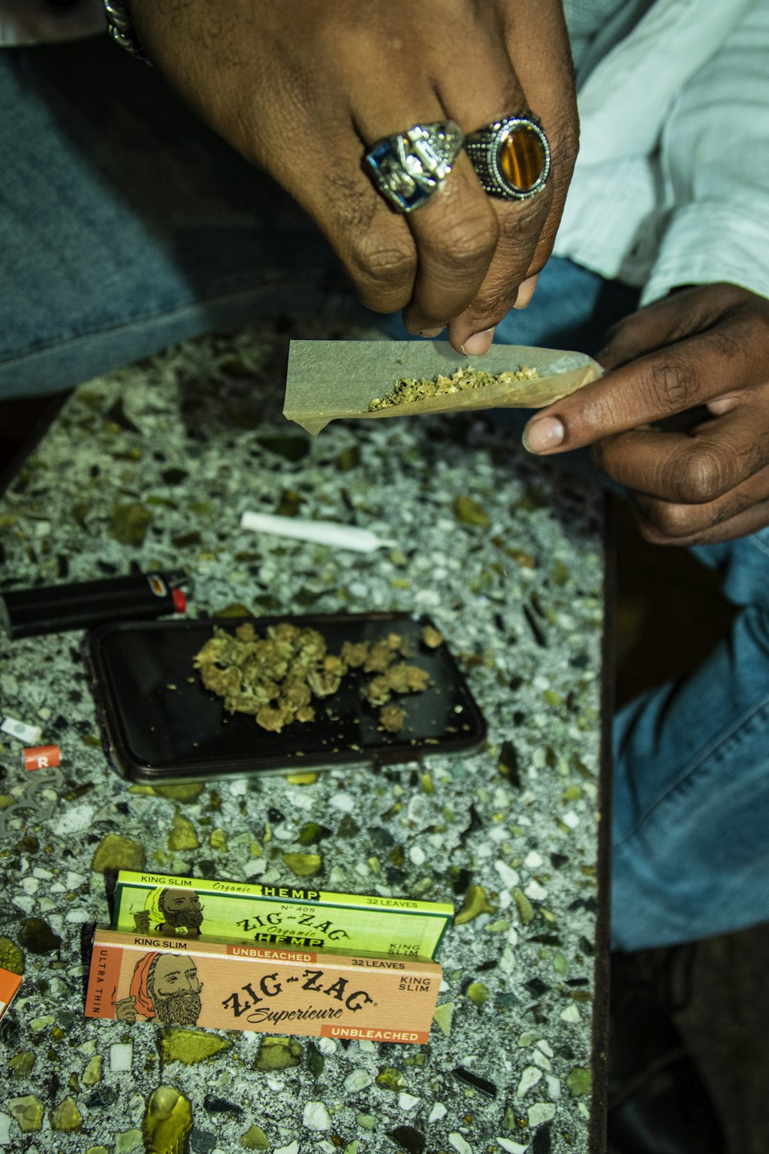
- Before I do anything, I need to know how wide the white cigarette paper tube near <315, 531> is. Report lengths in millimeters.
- 9 mm
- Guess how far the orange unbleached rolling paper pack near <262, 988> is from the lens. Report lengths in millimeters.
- 387 mm
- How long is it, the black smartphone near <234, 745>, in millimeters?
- 138 mm
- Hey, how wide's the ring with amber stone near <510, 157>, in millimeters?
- 23 mm
